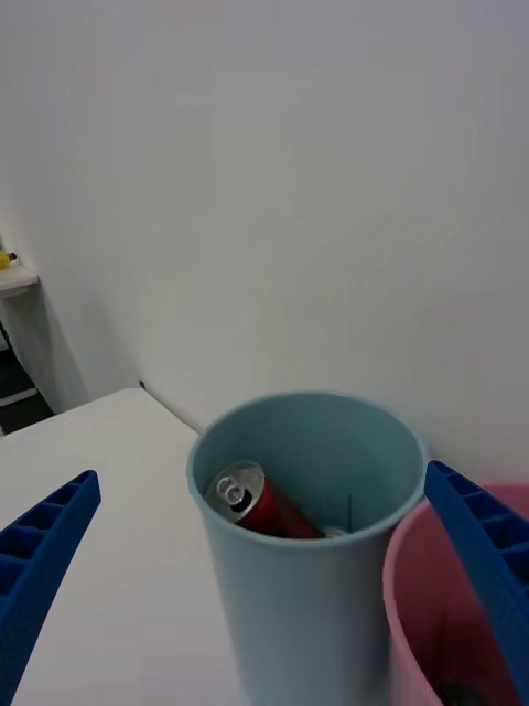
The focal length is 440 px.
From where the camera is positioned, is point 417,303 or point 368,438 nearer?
point 417,303

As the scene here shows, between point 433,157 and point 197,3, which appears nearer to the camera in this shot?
point 433,157

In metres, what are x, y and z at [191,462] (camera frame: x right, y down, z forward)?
(-0.048, 0.075, 0.304)

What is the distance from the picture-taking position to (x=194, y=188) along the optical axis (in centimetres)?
51.5

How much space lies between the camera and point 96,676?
0.387 metres

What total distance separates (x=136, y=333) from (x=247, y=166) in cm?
49.8

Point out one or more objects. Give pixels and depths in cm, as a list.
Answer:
- red aluminum can (257,502): 31.1 cm

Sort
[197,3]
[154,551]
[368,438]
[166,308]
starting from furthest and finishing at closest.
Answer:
[166,308] → [154,551] → [197,3] → [368,438]

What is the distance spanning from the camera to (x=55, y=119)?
2.672 ft

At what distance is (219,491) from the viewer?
0.324m

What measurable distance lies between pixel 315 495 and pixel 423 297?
21.2 centimetres

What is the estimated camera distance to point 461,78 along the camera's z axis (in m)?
0.251

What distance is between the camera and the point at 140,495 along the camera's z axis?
1.967 ft

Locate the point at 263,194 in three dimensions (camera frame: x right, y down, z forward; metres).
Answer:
(0.004, -0.157, 0.420)

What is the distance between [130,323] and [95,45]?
0.447 metres

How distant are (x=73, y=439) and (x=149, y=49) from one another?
0.587m

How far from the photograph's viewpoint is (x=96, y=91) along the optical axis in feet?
2.095

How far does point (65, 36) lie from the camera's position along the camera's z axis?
0.662m
